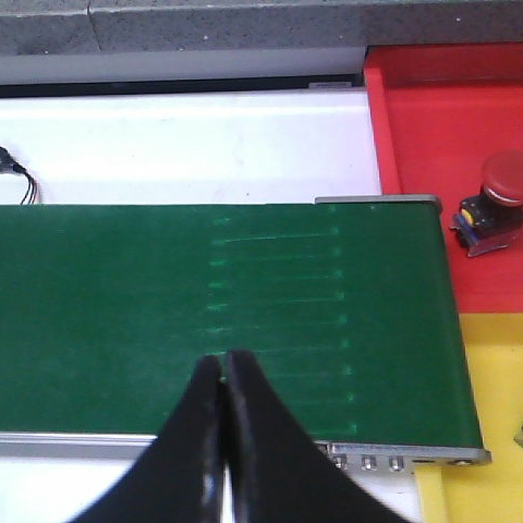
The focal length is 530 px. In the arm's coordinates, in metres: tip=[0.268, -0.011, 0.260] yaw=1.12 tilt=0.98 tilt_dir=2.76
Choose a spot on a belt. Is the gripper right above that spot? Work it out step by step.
Belt: pixel (39, 306)
Going straight down, the gripper lands at: (270, 519)
Error right in the picture ≈ -0.127 m
Error up in the picture ≈ 0.118 m
Picture right, in the arm's axes = (cos(yaw), sin(yaw)) = (cos(1.12), sin(1.12)) = (0.436, 0.900)
Picture up, in the arm's axes = (-sin(yaw), cos(yaw)) = (-0.900, 0.436)
Move = error right × picture right + error up × picture up = -0.127 × (0.436, 0.900) + 0.118 × (-0.900, 0.436) = (-0.162, -0.063) m
Goal = tip + move = (0.268, -0.011) + (-0.162, -0.063) = (0.106, -0.074) m
Length of the move = √((-0.162)² + (-0.063)²) = 0.174 m
Lined up (within 0.02 m)? 0.174 ≥ 0.02, so no
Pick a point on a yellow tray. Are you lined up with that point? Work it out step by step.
Yellow tray: pixel (496, 437)
Going straight down, the gripper lands at: (270, 519)
Error right in the picture ≈ 0.134 m
Error up in the picture ≈ 0.047 m
Picture right, in the arm's axes = (cos(yaw), sin(yaw)) = (cos(1.12), sin(1.12)) = (0.436, 0.900)
Picture up, in the arm's axes = (-sin(yaw), cos(yaw)) = (-0.900, 0.436)
Move = error right × picture right + error up × picture up = 0.134 × (0.436, 0.900) + 0.047 × (-0.900, 0.436) = (0.016, 0.141) m
Goal = tip + move = (0.268, -0.011) + (0.016, 0.141) = (0.284, 0.130) m
Length of the move = √(0.016² + 0.141²) = 0.142 m
Lined up (within 0.02 m)? 0.142 ≥ 0.02, so no
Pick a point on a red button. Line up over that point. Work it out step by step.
Red button: pixel (501, 196)
Going straight down, the gripper lands at: (270, 519)
Error right in the picture ≈ 0.155 m
Error up in the picture ≈ 0.169 m
Picture right, in the arm's axes = (cos(yaw), sin(yaw)) = (cos(1.12), sin(1.12)) = (0.436, 0.900)
Picture up, in the arm's axes = (-sin(yaw), cos(yaw)) = (-0.900, 0.436)
Move = error right × picture right + error up × picture up = 0.155 × (0.436, 0.900) + 0.169 × (-0.900, 0.436) = (-0.085, 0.213) m
Goal = tip + move = (0.268, -0.011) + (-0.085, 0.213) = (0.183, 0.202) m
Length of the move = √((-0.085)² + 0.213²) = 0.229 m
Lined up before moving (within 0.02 m)? 0.229 ≥ 0.02, so no
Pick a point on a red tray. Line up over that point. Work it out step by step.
Red tray: pixel (420, 121)
Going straight down, the gripper lands at: (270, 519)
Error right in the picture ≈ 0.147 m
Error up in the picture ≈ 0.301 m
Picture right, in the arm's axes = (cos(yaw), sin(yaw)) = (cos(1.12), sin(1.12)) = (0.436, 0.900)
Picture up, in the arm's axes = (-sin(yaw), cos(yaw)) = (-0.900, 0.436)
Move = error right × picture right + error up × picture up = 0.147 × (0.436, 0.900) + 0.301 × (-0.900, 0.436) = (-0.207, 0.264) m
Goal = tip + move = (0.268, -0.011) + (-0.207, 0.264) = (0.061, 0.253) m
Length of the move = √((-0.207)² + 0.264²) = 0.335 m
Lined up before moving (within 0.02 m)? 0.335 ≥ 0.02, so no
